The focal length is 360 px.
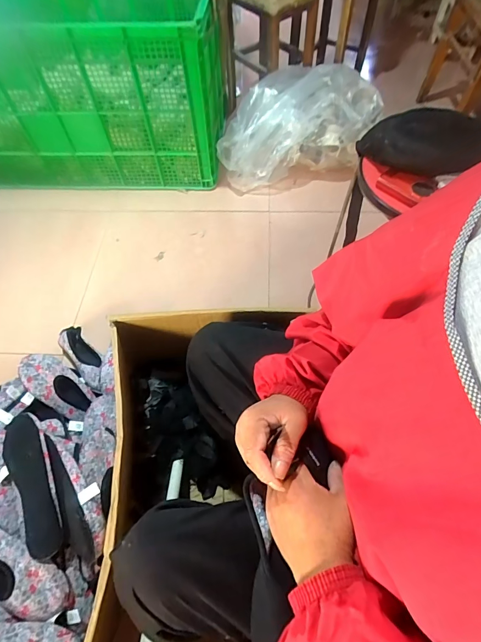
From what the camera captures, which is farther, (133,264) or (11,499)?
(133,264)

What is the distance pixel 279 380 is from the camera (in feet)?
1.443

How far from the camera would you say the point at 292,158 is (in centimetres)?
129.6

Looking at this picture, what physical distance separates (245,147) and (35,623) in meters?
1.360

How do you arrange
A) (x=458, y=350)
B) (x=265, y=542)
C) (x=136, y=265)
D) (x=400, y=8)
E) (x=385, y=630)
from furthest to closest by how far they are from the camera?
1. (x=400, y=8)
2. (x=136, y=265)
3. (x=265, y=542)
4. (x=385, y=630)
5. (x=458, y=350)

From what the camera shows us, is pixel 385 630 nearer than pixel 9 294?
Yes

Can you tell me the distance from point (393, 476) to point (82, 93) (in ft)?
4.621

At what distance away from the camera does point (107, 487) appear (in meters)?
0.691

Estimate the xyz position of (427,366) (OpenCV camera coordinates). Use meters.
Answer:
(0.134, 0.032, 0.256)

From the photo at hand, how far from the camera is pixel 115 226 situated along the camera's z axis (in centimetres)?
129.5

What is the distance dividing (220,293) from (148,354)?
464 millimetres

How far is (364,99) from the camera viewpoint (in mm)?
1293

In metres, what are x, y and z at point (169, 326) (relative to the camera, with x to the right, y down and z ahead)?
(-0.154, 0.011, 0.777)

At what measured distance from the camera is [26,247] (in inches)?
49.99

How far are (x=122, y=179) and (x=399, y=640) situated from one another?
149.2cm

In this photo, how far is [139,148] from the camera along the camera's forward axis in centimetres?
130.7

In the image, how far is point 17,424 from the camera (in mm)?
706

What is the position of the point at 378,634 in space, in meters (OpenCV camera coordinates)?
(0.104, 0.236, 0.268)

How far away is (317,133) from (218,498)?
1192mm

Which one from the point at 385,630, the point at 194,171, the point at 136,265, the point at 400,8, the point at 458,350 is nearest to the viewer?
the point at 458,350

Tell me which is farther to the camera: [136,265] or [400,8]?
[400,8]

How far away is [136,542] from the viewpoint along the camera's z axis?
40.1cm

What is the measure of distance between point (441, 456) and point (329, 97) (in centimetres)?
137.5
